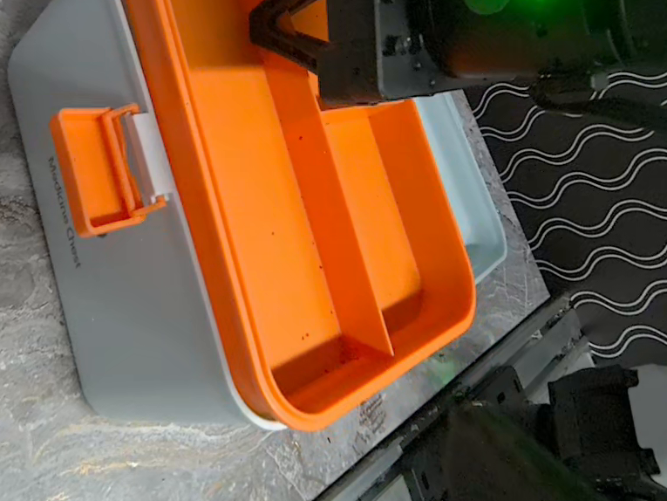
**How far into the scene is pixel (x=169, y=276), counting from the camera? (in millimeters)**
Roughly 237 millimeters

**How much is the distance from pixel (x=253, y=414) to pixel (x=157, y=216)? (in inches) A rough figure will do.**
Roughly 3 inches

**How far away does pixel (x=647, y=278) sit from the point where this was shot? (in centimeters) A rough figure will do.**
Roughly 76 centimeters

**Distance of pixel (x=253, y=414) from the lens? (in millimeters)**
Roughly 234 millimeters

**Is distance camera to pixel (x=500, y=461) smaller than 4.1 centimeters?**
No

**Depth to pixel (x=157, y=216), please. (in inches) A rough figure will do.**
Roughly 9 inches

